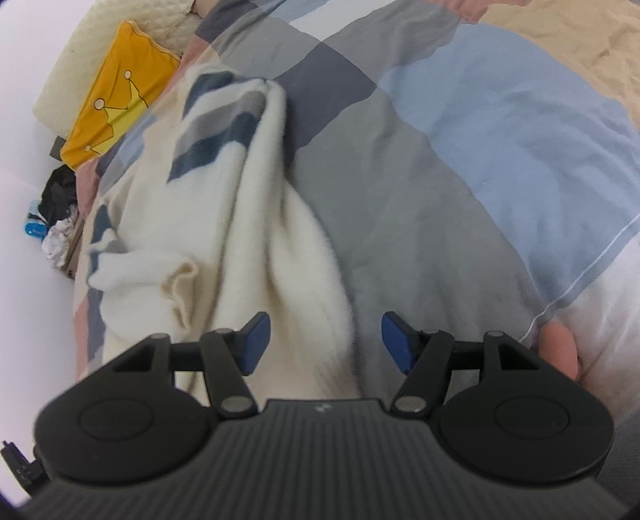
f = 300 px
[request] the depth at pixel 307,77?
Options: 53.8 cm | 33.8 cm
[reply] 33.8 cm
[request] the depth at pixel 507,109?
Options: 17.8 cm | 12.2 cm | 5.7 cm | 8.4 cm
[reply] 17.8 cm
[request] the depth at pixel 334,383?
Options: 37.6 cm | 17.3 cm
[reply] 17.3 cm
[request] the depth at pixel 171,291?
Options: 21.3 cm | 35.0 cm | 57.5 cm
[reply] 21.3 cm
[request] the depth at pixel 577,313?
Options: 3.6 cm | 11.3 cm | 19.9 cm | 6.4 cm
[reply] 11.3 cm
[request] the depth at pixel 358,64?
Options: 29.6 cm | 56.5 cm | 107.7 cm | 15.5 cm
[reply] 29.6 cm
